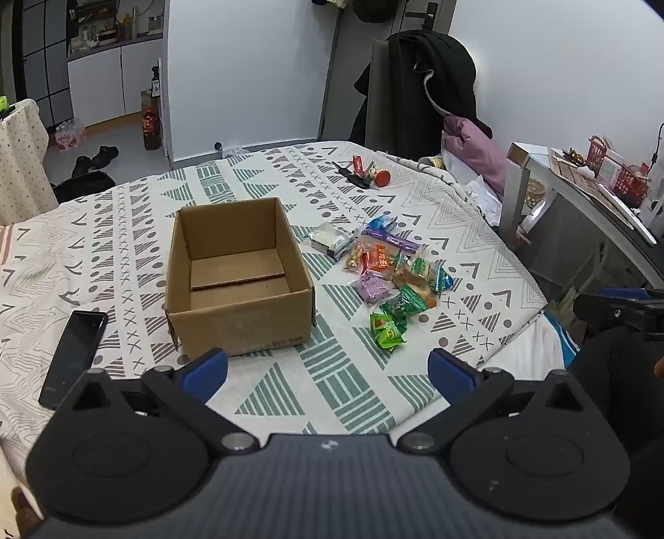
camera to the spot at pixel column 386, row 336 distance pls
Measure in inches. 15.4in
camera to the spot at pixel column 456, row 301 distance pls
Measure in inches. 18.9in
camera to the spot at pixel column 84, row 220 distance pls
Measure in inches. 20.6in
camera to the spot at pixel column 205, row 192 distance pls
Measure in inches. 24.8in
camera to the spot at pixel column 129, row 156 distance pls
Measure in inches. 63.8in
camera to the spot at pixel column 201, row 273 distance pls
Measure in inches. 17.8in
